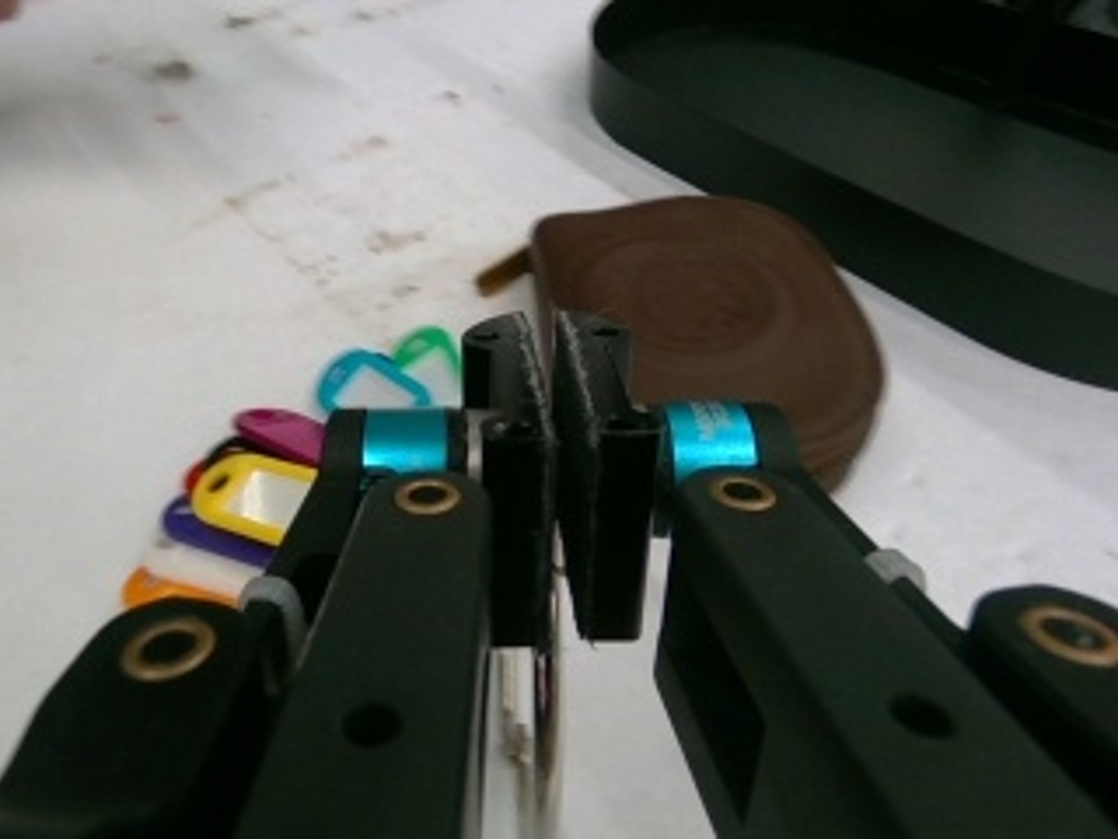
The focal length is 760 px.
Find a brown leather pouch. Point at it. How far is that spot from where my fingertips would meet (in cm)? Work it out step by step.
Where the fingertips would meet: pixel (538, 462), depth ≈ 11.2 cm
Brown leather pouch: pixel (703, 270), depth ≈ 21.6 cm
Forward = object depth − fingertip depth = 21.6 − 11.2 = 10.4 cm
Right of the fingertips ≈ 5.6 cm
Down from the fingertips ≈ -4.9 cm
Distance = √(forward² + right² + down²) = √(10.4² + 5.6² + (-4.9)²) = 12.8 cm
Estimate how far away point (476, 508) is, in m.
0.072
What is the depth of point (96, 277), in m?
0.279
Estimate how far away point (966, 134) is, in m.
0.305
